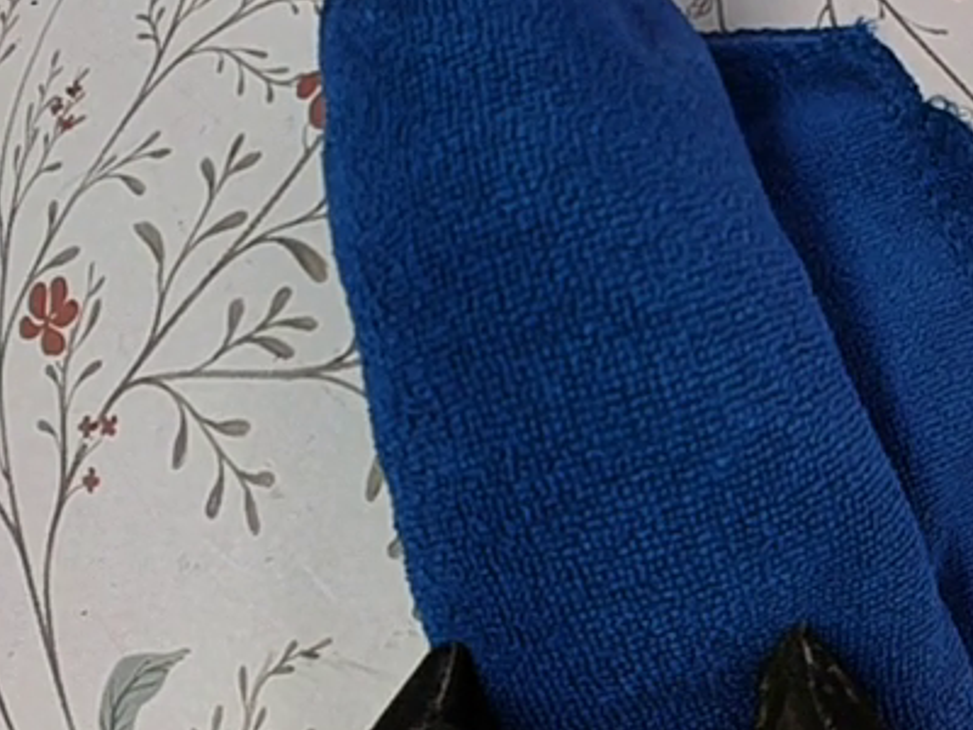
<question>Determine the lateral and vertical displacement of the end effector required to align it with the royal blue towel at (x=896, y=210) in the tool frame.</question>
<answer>0.046 m to the right / 0.037 m up</answer>
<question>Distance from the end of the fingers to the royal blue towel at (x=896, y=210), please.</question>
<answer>approximately 0.084 m</answer>
